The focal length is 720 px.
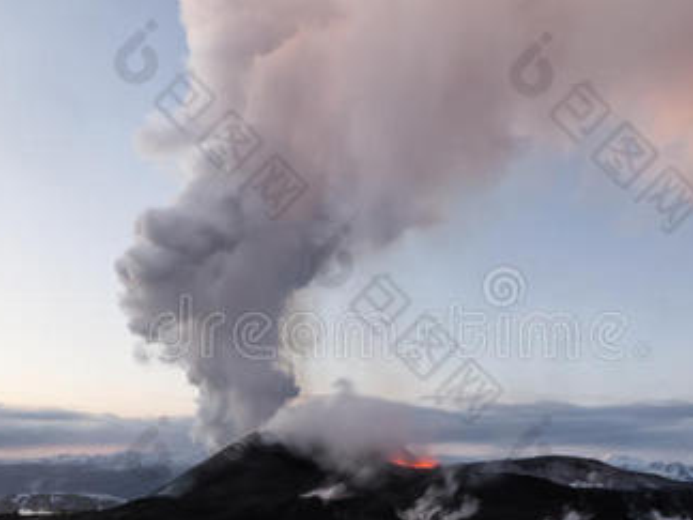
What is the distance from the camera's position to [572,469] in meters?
55.4

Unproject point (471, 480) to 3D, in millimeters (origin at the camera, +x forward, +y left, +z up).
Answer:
(48354, -8714, -15528)

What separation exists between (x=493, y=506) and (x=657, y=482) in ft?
47.2

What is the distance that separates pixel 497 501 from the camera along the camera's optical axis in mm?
45244

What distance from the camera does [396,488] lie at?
48886 mm

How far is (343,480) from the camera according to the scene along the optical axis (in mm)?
51271

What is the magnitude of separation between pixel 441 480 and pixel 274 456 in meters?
14.7

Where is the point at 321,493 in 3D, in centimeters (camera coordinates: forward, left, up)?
(4880, 161, -1635)

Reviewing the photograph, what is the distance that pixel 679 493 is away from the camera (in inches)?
1802

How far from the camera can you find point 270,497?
164 ft

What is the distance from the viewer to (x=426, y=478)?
50032 millimetres

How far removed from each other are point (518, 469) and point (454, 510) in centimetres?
1140

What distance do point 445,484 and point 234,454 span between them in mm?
18756

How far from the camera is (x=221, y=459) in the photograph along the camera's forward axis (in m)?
58.1

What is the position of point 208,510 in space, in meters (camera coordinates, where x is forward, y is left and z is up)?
(48.43, 9.23, -17.24)

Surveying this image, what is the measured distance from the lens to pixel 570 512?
43.3 meters
